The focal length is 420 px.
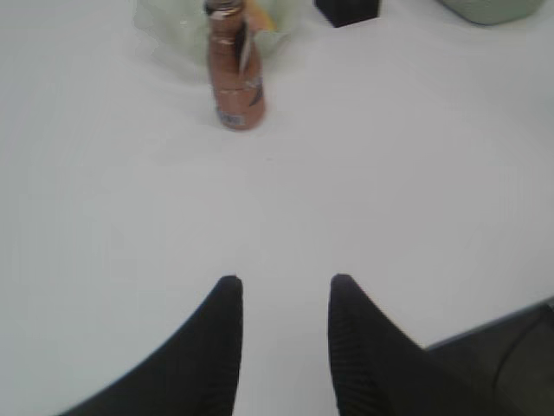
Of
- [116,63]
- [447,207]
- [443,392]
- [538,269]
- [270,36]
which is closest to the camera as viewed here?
[443,392]

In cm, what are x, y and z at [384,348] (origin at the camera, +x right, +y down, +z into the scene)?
(2.0, 2.9, 8.1)

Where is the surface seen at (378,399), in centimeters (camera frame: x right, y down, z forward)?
(1.6, 3.2, 6.7)

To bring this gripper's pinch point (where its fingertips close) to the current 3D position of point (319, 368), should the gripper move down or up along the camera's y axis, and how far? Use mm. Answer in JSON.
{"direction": "down", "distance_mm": 107}

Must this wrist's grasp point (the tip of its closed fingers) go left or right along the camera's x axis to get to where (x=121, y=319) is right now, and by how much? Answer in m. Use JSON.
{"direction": "left", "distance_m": 0.137}

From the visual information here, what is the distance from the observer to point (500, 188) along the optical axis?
0.44m

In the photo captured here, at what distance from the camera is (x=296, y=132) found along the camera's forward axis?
49.4 cm

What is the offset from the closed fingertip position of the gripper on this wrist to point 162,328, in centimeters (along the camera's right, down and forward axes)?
(-10.0, 8.2, 24.2)

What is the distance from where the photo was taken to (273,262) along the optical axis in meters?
0.40

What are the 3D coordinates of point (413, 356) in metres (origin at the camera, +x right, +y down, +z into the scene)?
(0.025, 0.030, 0.078)

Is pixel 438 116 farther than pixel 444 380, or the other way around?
pixel 438 116

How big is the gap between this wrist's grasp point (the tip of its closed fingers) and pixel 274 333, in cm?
25.1

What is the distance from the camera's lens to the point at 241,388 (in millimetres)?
333

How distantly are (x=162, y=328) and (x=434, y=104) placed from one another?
15.45 inches

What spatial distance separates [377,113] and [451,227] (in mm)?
168

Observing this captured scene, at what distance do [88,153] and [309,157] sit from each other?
24.9 cm

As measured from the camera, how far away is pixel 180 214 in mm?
430

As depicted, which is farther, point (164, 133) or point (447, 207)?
point (164, 133)

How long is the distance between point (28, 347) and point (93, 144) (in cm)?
22.9

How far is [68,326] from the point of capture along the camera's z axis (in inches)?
14.37

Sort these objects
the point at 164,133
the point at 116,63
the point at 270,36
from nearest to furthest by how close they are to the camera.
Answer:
1. the point at 164,133
2. the point at 270,36
3. the point at 116,63

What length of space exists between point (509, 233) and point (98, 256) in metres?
0.39

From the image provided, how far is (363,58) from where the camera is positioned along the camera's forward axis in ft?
1.89

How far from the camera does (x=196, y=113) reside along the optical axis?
519 mm

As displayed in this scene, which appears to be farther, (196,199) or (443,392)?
(196,199)

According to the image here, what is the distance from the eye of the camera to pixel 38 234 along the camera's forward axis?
0.42 metres

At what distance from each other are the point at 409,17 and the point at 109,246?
521 mm
